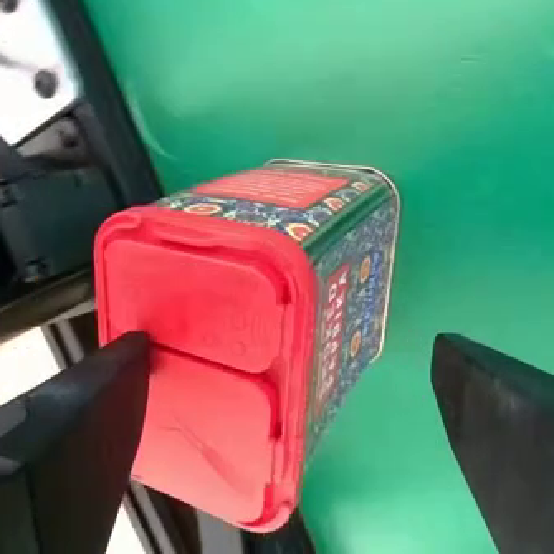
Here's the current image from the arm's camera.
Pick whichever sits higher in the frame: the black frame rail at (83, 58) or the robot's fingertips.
The black frame rail at (83, 58).
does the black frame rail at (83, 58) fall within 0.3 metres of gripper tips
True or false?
True.
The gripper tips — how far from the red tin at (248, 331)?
0.5 inches.
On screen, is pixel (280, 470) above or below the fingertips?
Below.
